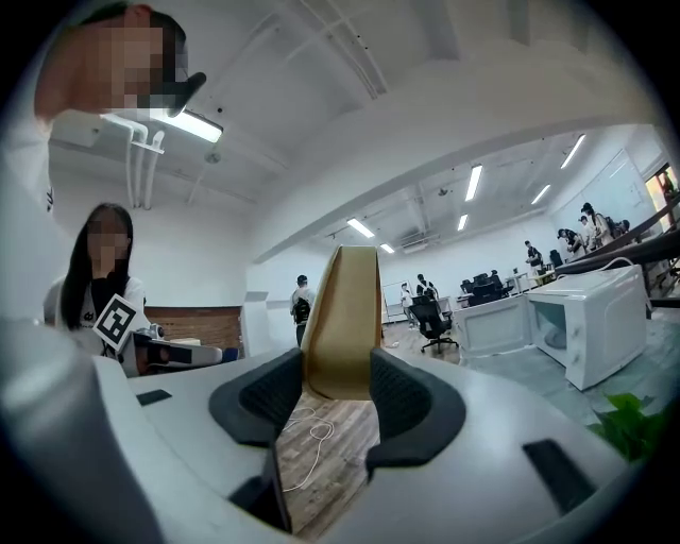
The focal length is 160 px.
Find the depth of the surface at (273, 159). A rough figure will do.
Approximately 201 centimeters

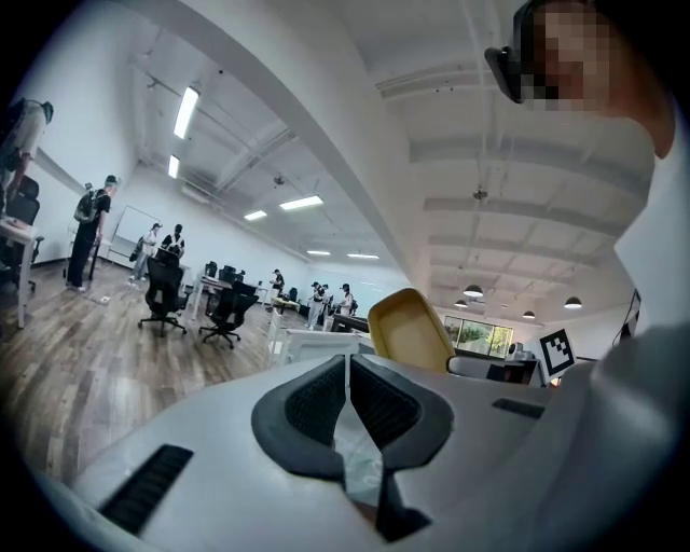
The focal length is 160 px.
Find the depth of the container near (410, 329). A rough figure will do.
Approximately 26 centimeters

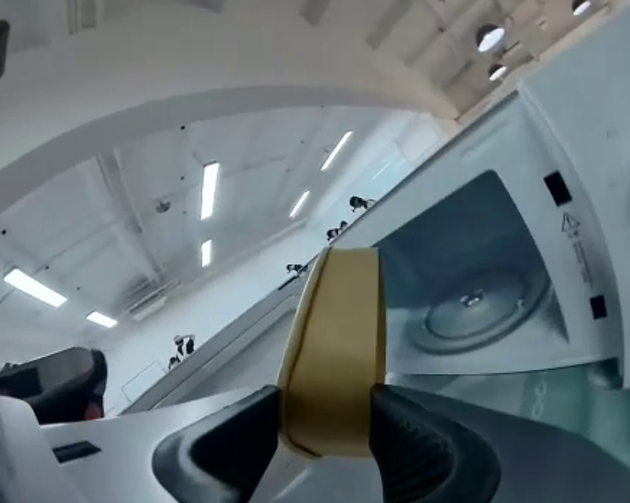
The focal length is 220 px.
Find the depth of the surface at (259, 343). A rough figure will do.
Approximately 30 centimeters

